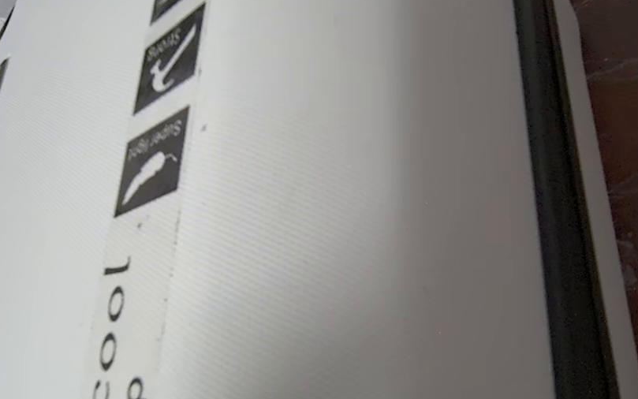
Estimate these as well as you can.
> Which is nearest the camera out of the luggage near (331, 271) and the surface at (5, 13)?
the luggage near (331, 271)
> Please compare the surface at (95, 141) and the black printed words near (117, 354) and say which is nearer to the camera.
the black printed words near (117, 354)
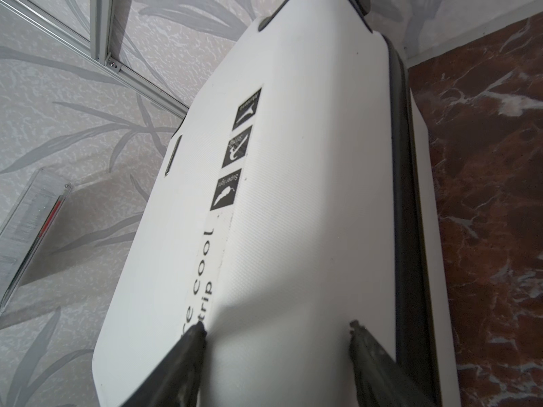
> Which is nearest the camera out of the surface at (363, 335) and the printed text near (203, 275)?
the surface at (363, 335)
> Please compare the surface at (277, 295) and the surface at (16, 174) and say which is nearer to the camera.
the surface at (277, 295)
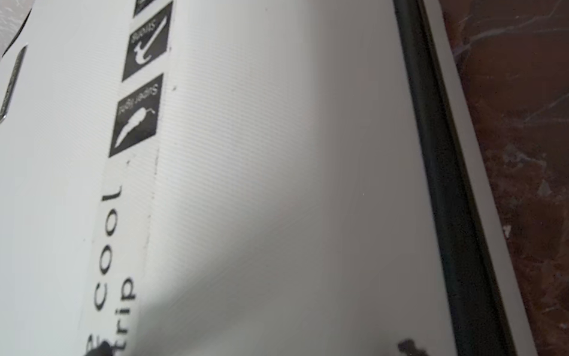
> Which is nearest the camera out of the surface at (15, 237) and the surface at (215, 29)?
the surface at (215, 29)
